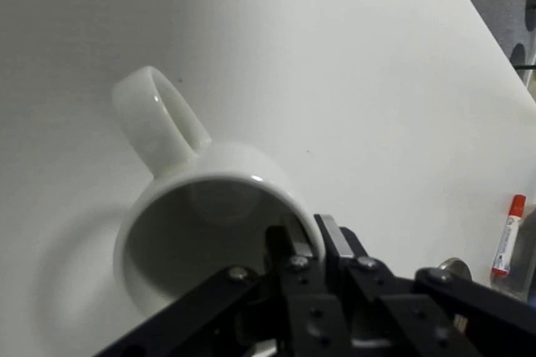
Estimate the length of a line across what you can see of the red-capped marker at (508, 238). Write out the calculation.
Physical span ≈ 13.4 cm
Edges: (498, 277), (520, 195)
Span in pixels = √((520 - 498)² + (277 - 195)²) = 85 px
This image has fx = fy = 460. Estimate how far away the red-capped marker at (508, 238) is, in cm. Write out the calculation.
Distance = focal length × physical span / span in pixels = 460 × 13.4 / 85 = 72.5 cm
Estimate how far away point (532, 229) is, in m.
0.730
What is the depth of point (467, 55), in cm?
50.2
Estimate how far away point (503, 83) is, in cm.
59.1
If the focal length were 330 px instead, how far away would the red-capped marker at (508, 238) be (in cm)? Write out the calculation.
Distance = focal length × physical span / span in pixels = 330 × 13.4 / 85 = 52.0 cm
